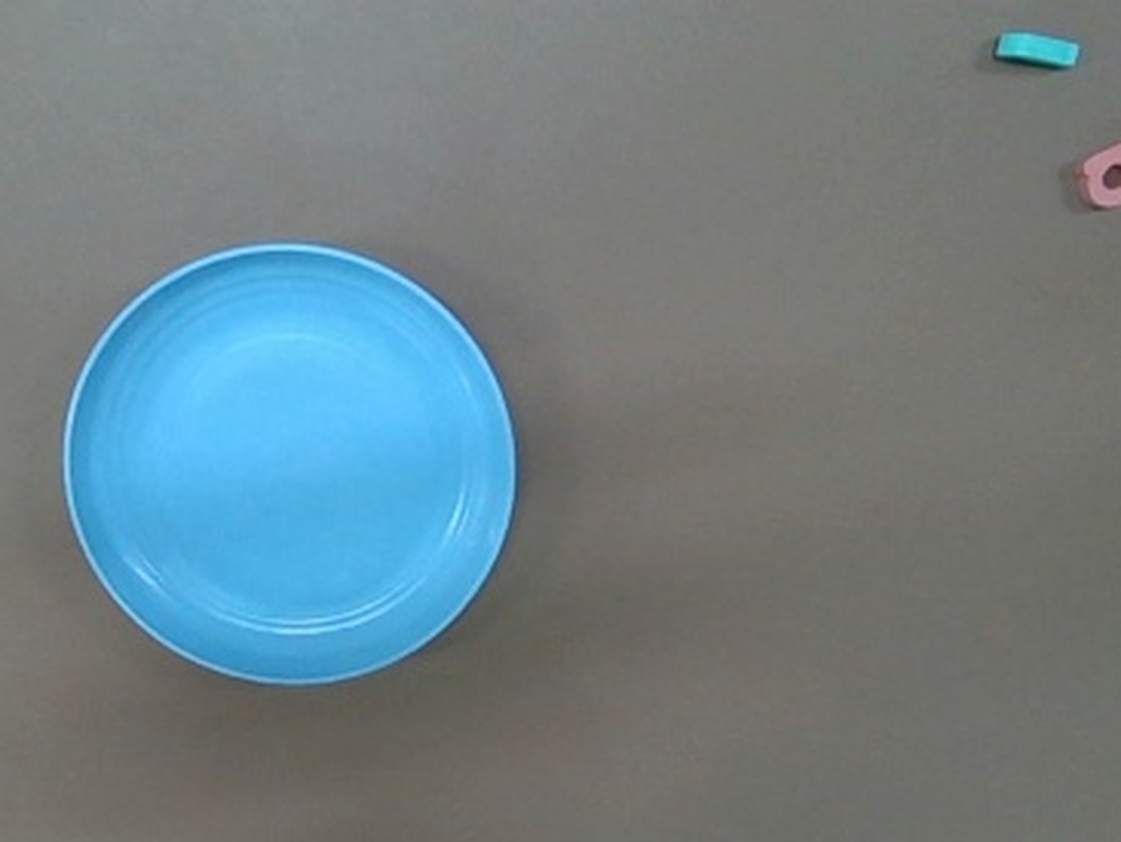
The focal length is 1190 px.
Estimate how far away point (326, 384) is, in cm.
52.6
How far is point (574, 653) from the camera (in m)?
0.576
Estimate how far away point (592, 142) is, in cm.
50.1
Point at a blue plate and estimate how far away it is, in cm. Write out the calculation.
Position in the image: (289, 427)
Opposite edges: (68, 463), (513, 463)
Apparent span = 513 − 68 = 445 px
Real span ≈ 19.5 cm
Distance from the camera = focal length × real span / apparent span = 1190 × 19.5 / 445 = 52.1 cm
